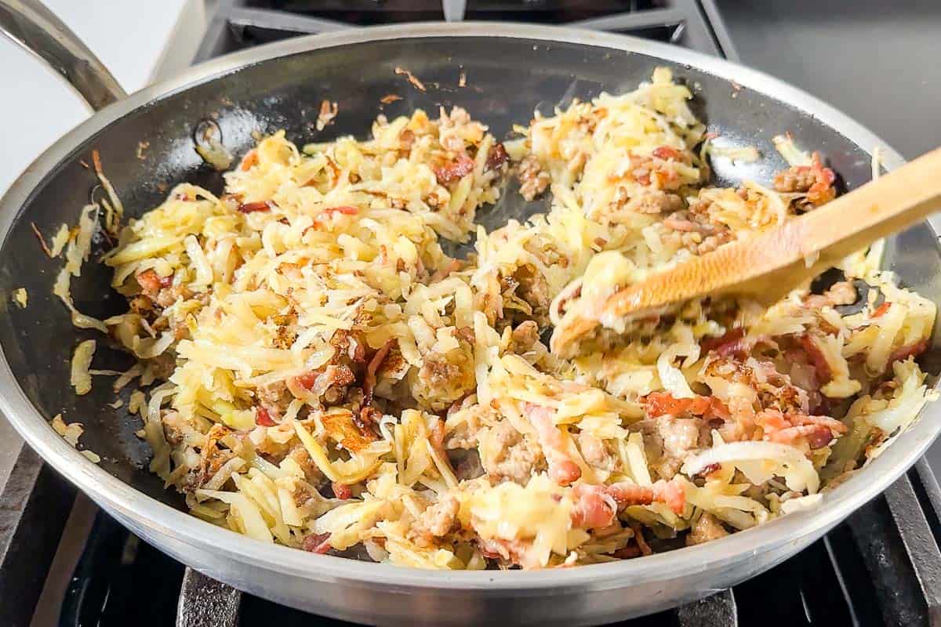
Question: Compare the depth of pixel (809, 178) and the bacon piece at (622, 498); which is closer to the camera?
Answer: bacon piece at (622, 498)

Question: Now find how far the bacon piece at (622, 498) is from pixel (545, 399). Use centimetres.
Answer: 4.2

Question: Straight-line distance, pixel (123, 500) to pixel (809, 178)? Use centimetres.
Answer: 27.0

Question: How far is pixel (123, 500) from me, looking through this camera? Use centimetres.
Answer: 31.7

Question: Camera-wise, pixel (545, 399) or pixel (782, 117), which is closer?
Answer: pixel (545, 399)

